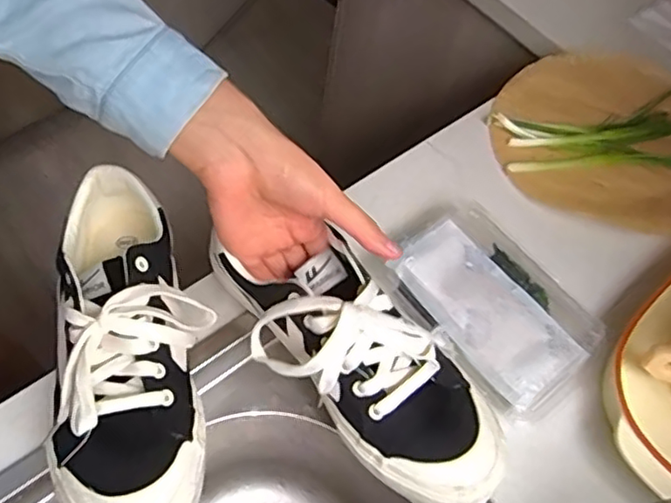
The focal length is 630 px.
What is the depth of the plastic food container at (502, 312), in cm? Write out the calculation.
Edges: (405, 230), (567, 387)
Actual size ≈ 18.1 cm
Apparent size = √((567 − 405)² + (387 − 230)²) = 226 px
Depth = focal length × actual size / apparent size = 630 × 18.1 / 226 = 50.5 cm
